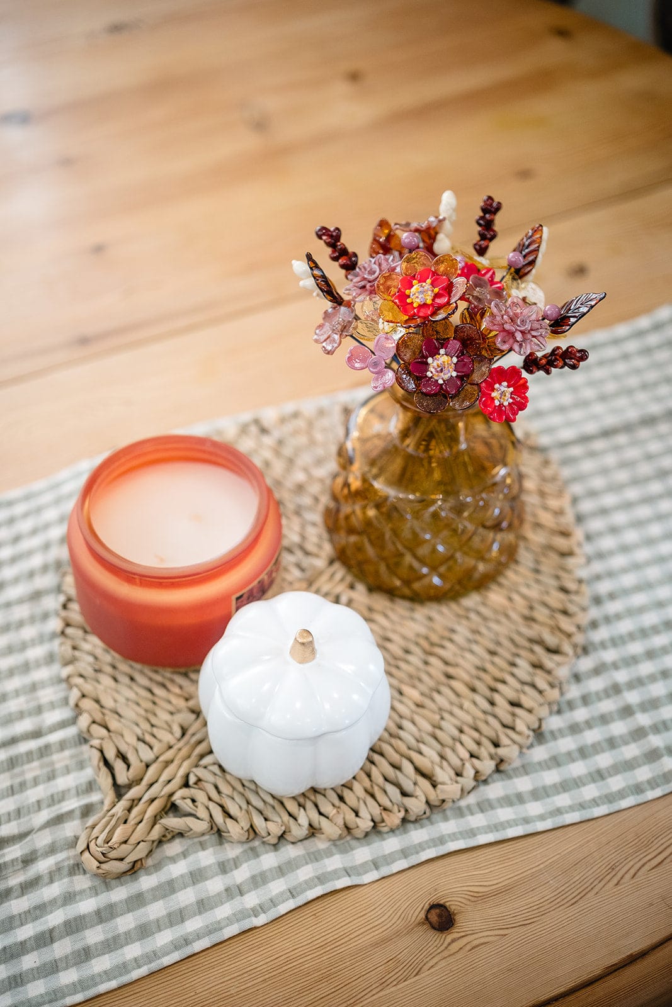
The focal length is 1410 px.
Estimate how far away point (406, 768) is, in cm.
68.3
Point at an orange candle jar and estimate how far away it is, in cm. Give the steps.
Pixel: (172, 547)
Edges: (122, 656), (218, 442)
Apparent size = √((218 - 122)² + (656 - 442)²) = 235 px
Physical size ≈ 11.4 cm
Depth = focal length · physical size / apparent size = 1410 · 11.4 / 235 = 68.4 cm
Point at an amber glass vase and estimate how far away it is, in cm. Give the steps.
Pixel: (424, 498)
Edges: (386, 392), (458, 593)
Apparent size = √((458 - 386)² + (593 - 392)²) = 214 px
Physical size ≈ 11.0 cm
Depth = focal length · physical size / apparent size = 1410 · 11.0 / 214 = 72.5 cm
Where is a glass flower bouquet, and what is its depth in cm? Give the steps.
Pixel: (438, 397)
Edges: (419, 596), (449, 191)
Apparent size = √((449 - 419)² + (596 - 191)²) = 406 px
Physical size ≈ 19.2 cm
Depth = focal length · physical size / apparent size = 1410 · 19.2 / 406 = 66.7 cm
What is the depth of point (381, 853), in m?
0.67
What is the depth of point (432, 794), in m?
0.68
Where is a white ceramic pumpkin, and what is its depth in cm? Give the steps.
Pixel: (293, 694)
Edges: (277, 795), (312, 595)
Apparent size = √((312 - 277)² + (795 - 595)²) = 203 px
Physical size ≈ 9.1 cm
Depth = focal length · physical size / apparent size = 1410 · 9.1 / 203 = 63.2 cm
